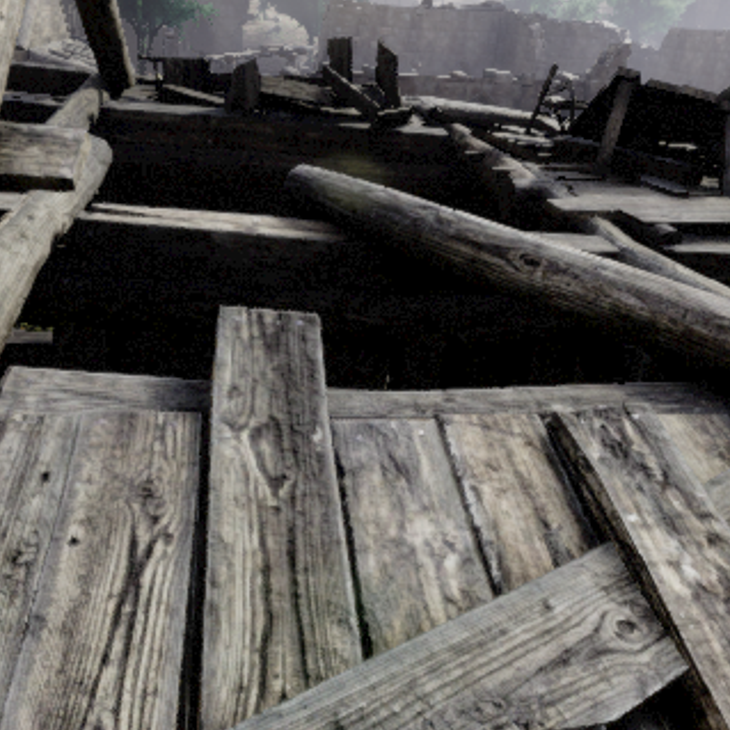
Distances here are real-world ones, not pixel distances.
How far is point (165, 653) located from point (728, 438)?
2.67m

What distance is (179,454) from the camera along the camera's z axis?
9.45 feet

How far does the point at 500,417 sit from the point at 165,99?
7.80 meters

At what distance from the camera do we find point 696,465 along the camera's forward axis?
335 centimetres

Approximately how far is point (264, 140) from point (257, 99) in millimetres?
580

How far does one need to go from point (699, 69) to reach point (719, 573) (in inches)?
1770

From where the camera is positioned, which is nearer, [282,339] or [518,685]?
[518,685]

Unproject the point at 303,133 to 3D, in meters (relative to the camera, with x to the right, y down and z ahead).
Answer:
(-0.77, -2.90, 8.83)

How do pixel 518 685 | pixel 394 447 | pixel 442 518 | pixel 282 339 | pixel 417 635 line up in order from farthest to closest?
pixel 282 339
pixel 394 447
pixel 442 518
pixel 417 635
pixel 518 685

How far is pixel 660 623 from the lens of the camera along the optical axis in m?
2.57

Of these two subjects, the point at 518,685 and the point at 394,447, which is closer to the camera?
the point at 518,685

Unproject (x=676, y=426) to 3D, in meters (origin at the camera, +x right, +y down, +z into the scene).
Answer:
(1.47, 0.27, 3.54)

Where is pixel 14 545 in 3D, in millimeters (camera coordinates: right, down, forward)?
(-1173, 591, 2513)

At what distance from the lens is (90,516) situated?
2628 mm

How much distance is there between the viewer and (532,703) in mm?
2264

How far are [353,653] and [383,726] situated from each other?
236 millimetres

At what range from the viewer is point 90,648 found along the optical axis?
2277mm

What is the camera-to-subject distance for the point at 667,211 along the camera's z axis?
21.8ft

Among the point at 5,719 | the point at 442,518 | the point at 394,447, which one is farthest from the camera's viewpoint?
the point at 394,447

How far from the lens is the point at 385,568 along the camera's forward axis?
8.78 ft

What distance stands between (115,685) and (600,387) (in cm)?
262

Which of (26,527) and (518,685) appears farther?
(26,527)

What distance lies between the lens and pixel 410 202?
5.18 meters
